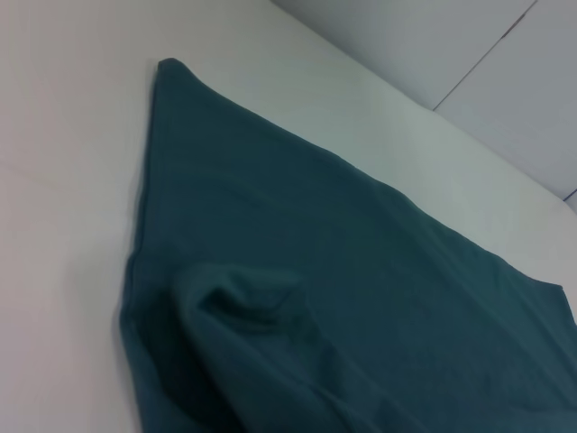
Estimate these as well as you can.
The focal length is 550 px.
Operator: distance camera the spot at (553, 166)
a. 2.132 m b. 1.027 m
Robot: b.
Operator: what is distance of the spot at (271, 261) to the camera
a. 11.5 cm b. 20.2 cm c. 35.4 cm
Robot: c.
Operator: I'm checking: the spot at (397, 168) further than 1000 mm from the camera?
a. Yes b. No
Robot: b.
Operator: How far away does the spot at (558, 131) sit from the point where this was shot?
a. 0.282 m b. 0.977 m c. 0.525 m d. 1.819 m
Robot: b.
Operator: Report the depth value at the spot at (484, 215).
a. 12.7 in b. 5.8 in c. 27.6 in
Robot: c.
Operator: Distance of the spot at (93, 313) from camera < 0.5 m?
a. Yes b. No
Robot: a.
